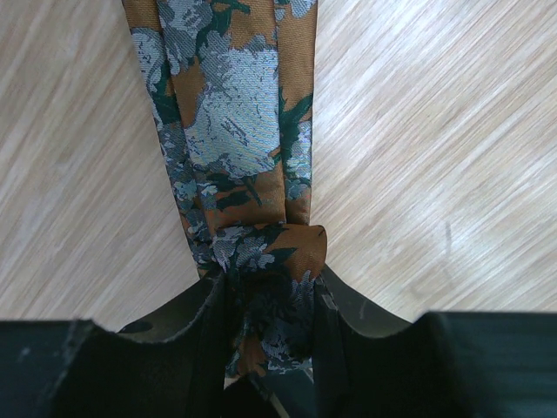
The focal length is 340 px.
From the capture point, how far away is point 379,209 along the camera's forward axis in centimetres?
15.1

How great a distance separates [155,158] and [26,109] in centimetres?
4.3

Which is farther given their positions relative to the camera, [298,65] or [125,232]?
[125,232]

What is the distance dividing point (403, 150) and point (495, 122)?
0.127ft

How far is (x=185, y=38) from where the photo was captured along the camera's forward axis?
95mm

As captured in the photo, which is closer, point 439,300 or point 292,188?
point 292,188

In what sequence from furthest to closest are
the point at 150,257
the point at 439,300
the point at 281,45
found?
the point at 439,300 → the point at 150,257 → the point at 281,45

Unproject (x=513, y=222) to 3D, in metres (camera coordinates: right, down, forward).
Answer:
(0.114, 0.006, 0.164)

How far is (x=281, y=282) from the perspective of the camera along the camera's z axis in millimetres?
111

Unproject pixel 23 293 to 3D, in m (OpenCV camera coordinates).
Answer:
(-0.113, 0.036, 0.149)

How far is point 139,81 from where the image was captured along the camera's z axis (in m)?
0.11

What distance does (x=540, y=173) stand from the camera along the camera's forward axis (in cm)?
15.2

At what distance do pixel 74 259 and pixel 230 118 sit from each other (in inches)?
3.74

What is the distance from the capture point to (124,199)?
133 mm

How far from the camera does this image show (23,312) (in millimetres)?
154

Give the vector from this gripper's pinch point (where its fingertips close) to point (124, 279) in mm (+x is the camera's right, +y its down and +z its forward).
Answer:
(-66, 12, 3)

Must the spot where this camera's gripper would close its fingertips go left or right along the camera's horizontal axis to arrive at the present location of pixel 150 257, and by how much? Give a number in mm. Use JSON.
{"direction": "left", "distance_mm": 53}

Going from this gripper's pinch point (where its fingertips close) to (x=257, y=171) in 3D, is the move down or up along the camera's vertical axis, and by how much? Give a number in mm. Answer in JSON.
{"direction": "up", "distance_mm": 31}

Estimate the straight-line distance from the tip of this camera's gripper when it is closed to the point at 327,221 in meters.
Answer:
0.03

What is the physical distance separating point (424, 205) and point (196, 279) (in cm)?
10.9

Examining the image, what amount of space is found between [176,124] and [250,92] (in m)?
0.03

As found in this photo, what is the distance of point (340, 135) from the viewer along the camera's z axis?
5.16 inches

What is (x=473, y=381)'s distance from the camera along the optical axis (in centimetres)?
3.0

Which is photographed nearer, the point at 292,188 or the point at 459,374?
the point at 459,374

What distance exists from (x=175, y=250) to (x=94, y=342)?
0.12m

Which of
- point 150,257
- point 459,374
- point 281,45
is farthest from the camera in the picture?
point 150,257

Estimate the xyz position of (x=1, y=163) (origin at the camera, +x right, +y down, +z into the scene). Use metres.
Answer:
(-0.098, -0.017, 0.120)
